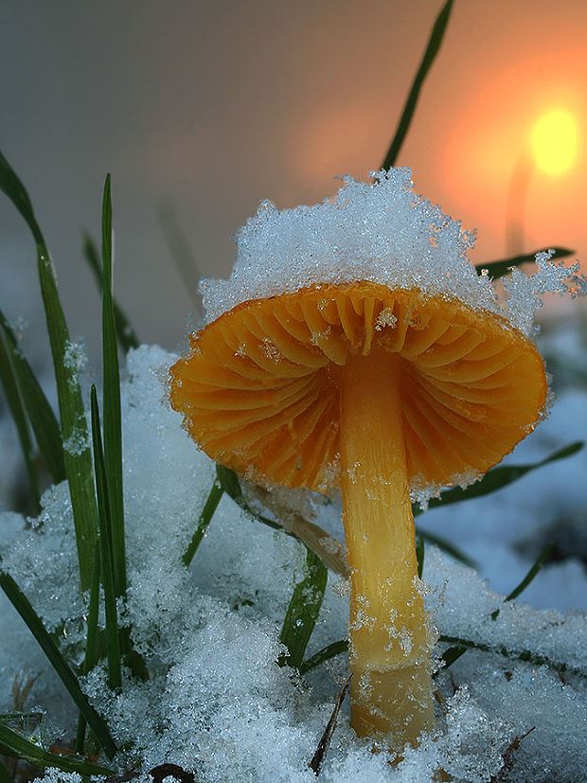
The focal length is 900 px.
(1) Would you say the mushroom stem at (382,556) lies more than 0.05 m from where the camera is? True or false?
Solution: true
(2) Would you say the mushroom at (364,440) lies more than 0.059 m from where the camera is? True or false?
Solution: true
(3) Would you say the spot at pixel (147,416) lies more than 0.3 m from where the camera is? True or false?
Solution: false
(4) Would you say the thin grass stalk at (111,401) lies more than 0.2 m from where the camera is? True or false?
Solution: false
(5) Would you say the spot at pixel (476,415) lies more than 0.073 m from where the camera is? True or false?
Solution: true
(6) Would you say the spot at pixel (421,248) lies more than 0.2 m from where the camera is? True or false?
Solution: false
